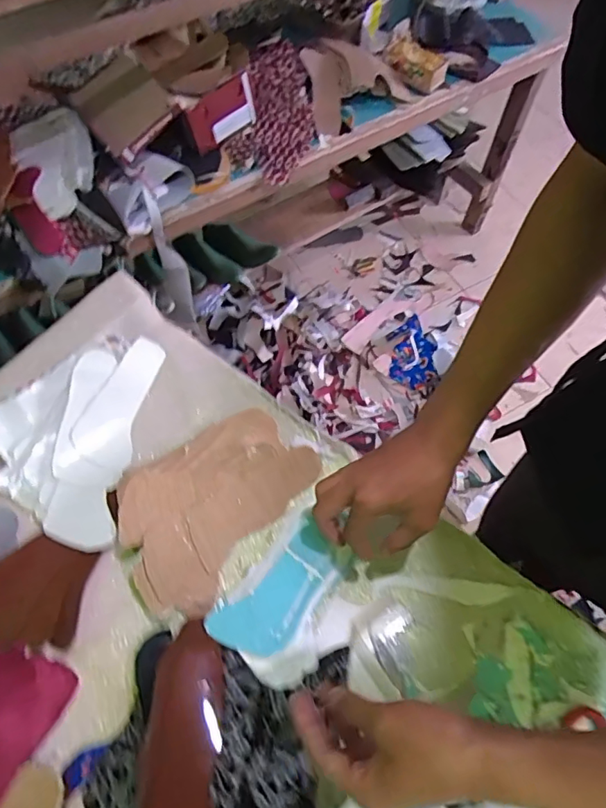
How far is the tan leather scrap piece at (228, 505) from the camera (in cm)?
55.5
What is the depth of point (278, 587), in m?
0.51
